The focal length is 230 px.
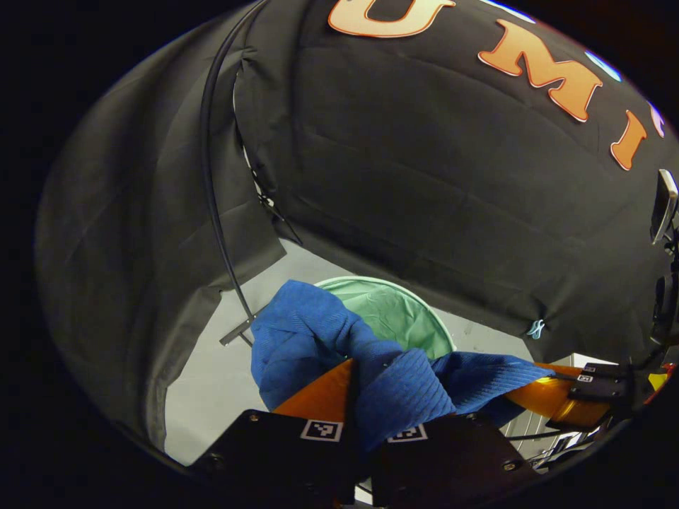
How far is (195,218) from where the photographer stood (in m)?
0.617

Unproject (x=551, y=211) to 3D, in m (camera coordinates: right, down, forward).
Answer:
(0.571, -0.140, 0.404)

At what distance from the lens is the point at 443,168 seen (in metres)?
0.486

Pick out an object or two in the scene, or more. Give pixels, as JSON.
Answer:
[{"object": "blue garment", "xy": [314, 339]}, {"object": "black cable", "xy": [215, 212]}, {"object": "hamper", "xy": [406, 311]}]

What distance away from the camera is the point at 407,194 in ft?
1.947

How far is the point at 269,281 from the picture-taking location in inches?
37.68

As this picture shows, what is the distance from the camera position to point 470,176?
46.4 centimetres

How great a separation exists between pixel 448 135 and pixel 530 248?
46.9 cm

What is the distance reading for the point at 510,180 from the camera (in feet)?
1.364

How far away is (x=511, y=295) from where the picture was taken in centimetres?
69.8

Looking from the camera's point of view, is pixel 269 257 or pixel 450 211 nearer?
pixel 450 211

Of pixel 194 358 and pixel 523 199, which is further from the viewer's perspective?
pixel 194 358

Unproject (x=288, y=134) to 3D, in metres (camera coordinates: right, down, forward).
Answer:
(-0.164, -0.408, 0.585)

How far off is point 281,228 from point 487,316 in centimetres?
105.9

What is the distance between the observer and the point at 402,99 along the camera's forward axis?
38.8 cm

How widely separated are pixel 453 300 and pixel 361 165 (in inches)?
28.51

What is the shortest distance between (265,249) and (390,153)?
69.4 cm

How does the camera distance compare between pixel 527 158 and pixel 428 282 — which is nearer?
pixel 527 158
